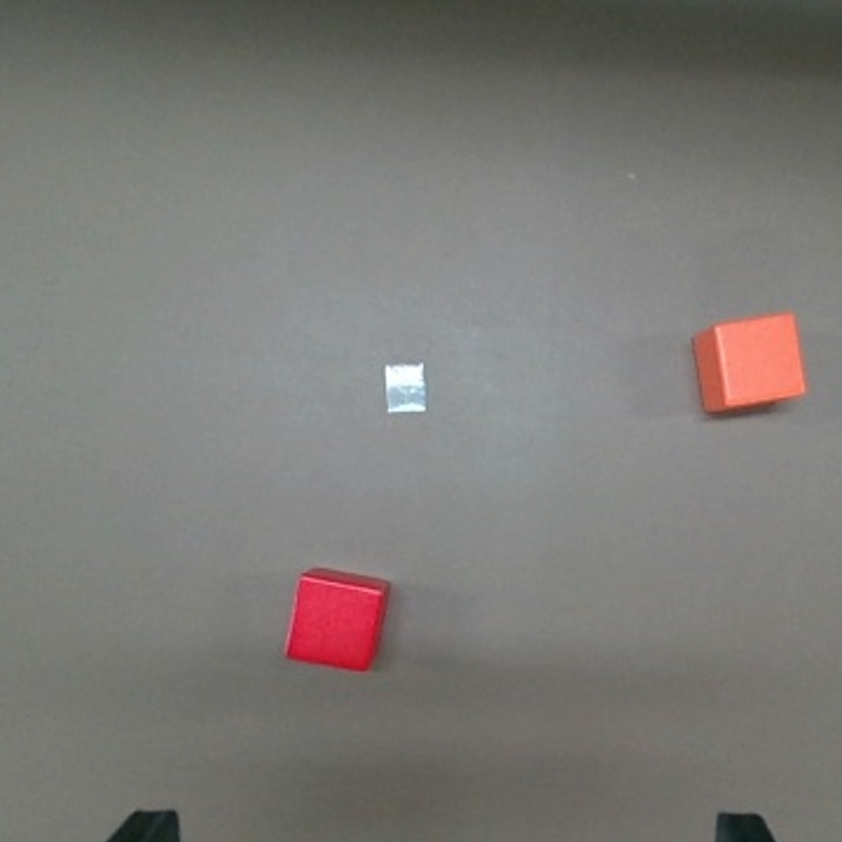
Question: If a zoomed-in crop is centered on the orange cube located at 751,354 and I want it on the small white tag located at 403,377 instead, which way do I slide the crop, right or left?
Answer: left

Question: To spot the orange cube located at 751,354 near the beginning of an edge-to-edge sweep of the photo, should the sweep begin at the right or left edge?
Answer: right

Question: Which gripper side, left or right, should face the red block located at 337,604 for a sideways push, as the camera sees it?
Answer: left

